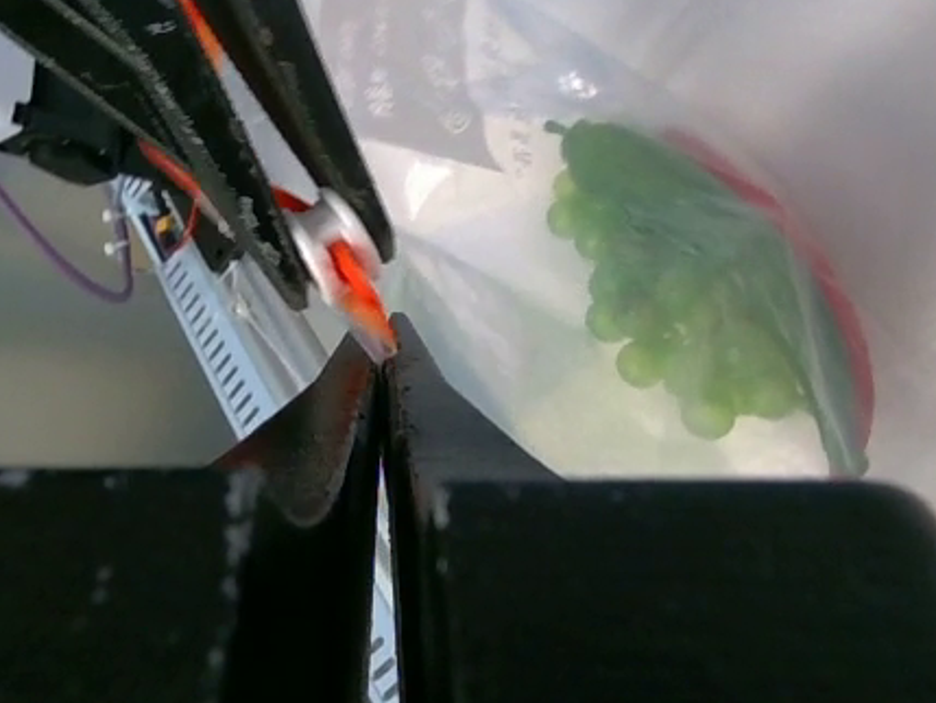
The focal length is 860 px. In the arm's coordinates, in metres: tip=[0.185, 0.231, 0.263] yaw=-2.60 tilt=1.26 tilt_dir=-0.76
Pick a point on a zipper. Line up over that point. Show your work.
Zipper: pixel (361, 291)
Spot straight below the gripper: (776, 419)
Error right in the picture ≈ 0.008 m, after correcting for the viewing angle (in raw pixels, the point is left of the landing spot)
Error up in the picture ≈ 0.006 m
Picture right, in the arm's axes = (cos(yaw), sin(yaw)) = (cos(-2.60), sin(-2.60)) = (-0.857, -0.516)
Picture up, in the arm's axes = (-sin(yaw), cos(yaw)) = (0.516, -0.857)
Move = error right × picture right + error up × picture up = 0.008 × (-0.857, -0.516) + 0.006 × (0.516, -0.857) = (-0.004, -0.009) m
Goal = tip + move = (0.185, 0.231) + (-0.004, -0.009) = (0.181, 0.222) m
Distance to move = √((-0.004)² + (-0.009)²) = 0.010 m
Lined up before the move (within 0.02 m)? 0.010 < 0.02, so yes
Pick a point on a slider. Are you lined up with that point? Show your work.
Slider: pixel (326, 243)
Spot straight below the gripper: (776, 419)
Error right in the picture ≈ 0.006 m, after correcting for the viewing angle (in raw pixels, the point is left of the landing spot)
Error up in the picture ≈ 0.013 m
Picture right, in the arm's axes = (cos(yaw), sin(yaw)) = (cos(-2.60), sin(-2.60)) = (-0.857, -0.516)
Picture up, in the arm's axes = (-sin(yaw), cos(yaw)) = (0.516, -0.857)
Move = error right × picture right + error up × picture up = 0.006 × (-0.857, -0.516) + 0.013 × (0.516, -0.857) = (0.002, -0.014) m
Goal = tip + move = (0.185, 0.231) + (0.002, -0.014) = (0.187, 0.217) m
Distance to move = √(0.002² + (-0.014)²) = 0.014 m
Lined up (within 0.02 m)? 0.014 < 0.02, so yes
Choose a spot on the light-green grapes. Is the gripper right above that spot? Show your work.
Light-green grapes: pixel (681, 287)
Spot straight below the gripper: (776, 419)
Error right in the picture ≈ -0.031 m
Error up in the picture ≈ 0.056 m
Picture right, in the arm's axes = (cos(yaw), sin(yaw)) = (cos(-2.60), sin(-2.60)) = (-0.857, -0.516)
Picture up, in the arm's axes = (-sin(yaw), cos(yaw)) = (0.516, -0.857)
Move = error right × picture right + error up × picture up = -0.031 × (-0.857, -0.516) + 0.056 × (0.516, -0.857) = (0.055, -0.032) m
Goal = tip + move = (0.185, 0.231) + (0.055, -0.032) = (0.240, 0.199) m
Distance to move = √(0.055² + (-0.032)²) = 0.064 m
Lined up (within 0.02 m)? 0.064 ≥ 0.02, so no
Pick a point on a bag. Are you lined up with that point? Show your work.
Bag: pixel (474, 79)
Spot straight below the gripper: (776, 419)
Error right in the picture ≈ -0.134 m
Error up in the picture ≈ 0.188 m
Picture right, in the arm's axes = (cos(yaw), sin(yaw)) = (cos(-2.60), sin(-2.60)) = (-0.857, -0.516)
Picture up, in the arm's axes = (-sin(yaw), cos(yaw)) = (0.516, -0.857)
Move = error right × picture right + error up × picture up = -0.134 × (-0.857, -0.516) + 0.188 × (0.516, -0.857) = (0.212, -0.092) m
Goal = tip + move = (0.185, 0.231) + (0.212, -0.092) = (0.397, 0.139) m
Distance to move = √(0.212² + (-0.092)²) = 0.231 m
Lined up (within 0.02 m)? 0.231 ≥ 0.02, so no
